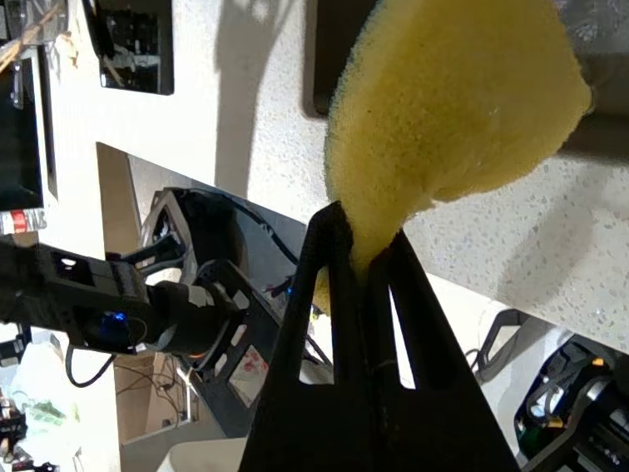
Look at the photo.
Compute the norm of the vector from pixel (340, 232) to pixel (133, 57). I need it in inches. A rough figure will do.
31 inches
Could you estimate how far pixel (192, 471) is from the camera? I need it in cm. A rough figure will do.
33 centimetres
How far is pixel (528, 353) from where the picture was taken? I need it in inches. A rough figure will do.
41 inches
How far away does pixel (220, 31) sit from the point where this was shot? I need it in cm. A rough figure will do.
59 centimetres
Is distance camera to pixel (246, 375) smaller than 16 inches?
no
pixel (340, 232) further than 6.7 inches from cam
no
